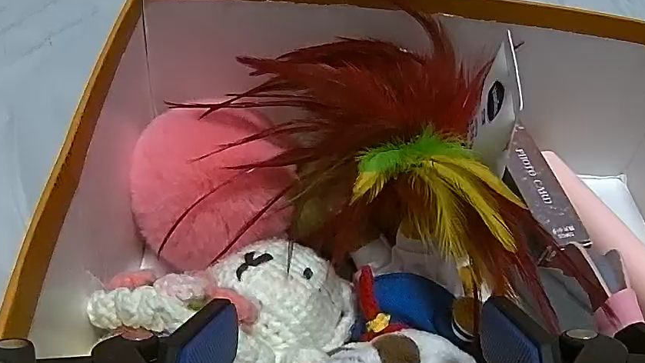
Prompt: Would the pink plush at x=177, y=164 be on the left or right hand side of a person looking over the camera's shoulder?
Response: left

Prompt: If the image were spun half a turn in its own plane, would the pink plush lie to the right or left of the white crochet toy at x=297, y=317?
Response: right

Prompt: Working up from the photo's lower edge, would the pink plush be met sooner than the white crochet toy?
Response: no

